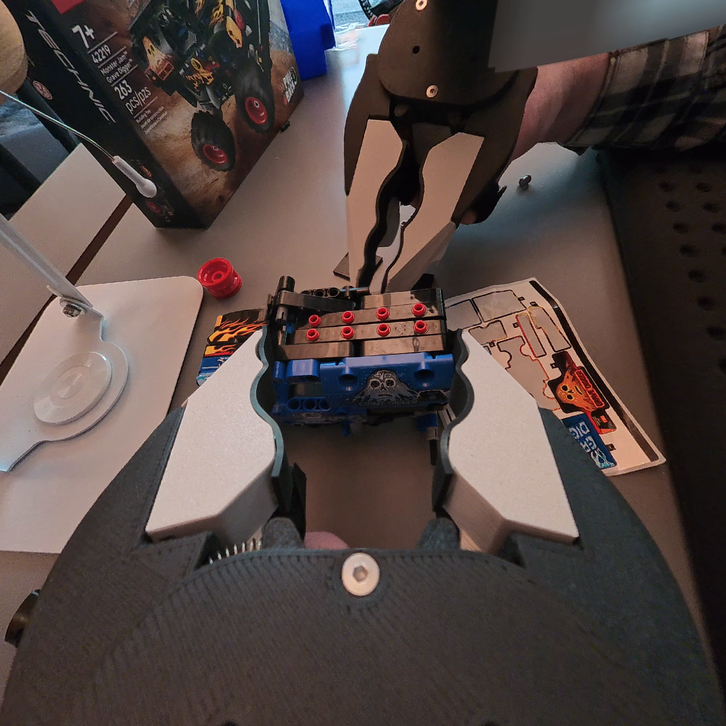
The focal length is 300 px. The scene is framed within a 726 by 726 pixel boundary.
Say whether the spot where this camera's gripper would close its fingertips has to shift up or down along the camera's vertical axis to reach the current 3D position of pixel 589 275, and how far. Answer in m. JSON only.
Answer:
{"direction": "up", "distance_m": 0.051}

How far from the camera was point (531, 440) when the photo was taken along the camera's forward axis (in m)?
0.078

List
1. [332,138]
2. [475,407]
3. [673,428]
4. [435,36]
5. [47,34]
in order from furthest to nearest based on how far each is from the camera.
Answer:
[332,138] > [47,34] > [673,428] > [435,36] > [475,407]

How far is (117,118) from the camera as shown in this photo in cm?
23.2

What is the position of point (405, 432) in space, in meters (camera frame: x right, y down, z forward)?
(0.028, 0.045, 0.199)

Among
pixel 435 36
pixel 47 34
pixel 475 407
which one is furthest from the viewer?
pixel 47 34

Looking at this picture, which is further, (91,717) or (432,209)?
(432,209)

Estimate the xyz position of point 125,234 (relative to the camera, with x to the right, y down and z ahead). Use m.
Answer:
(-0.265, -0.143, 0.340)

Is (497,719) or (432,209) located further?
(432,209)

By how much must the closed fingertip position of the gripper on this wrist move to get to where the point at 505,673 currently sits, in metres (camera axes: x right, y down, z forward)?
(0.018, 0.056, -0.112)

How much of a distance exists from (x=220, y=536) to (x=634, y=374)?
9.58 inches

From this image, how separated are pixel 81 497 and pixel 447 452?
261 millimetres

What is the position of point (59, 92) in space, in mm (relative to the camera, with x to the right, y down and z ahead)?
(-224, -200, 225)

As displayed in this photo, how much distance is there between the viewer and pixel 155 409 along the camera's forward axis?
23.1 cm

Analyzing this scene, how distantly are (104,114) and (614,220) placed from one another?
41.0cm

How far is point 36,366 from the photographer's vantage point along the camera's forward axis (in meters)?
0.265

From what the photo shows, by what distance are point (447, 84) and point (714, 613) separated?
10.86 inches

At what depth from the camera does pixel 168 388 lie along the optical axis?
0.780 feet

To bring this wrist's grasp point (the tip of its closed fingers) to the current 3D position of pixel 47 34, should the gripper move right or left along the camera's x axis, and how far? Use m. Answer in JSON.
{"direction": "left", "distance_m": 0.199}

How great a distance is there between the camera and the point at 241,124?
0.328m

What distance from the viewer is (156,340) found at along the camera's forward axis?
0.856 ft

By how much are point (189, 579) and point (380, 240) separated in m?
0.180

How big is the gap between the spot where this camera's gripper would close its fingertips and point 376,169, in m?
0.094

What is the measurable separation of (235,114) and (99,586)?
16.14 inches

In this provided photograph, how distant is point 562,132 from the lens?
222 mm

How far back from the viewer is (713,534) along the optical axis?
14.5 cm

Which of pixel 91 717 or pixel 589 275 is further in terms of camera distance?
pixel 589 275
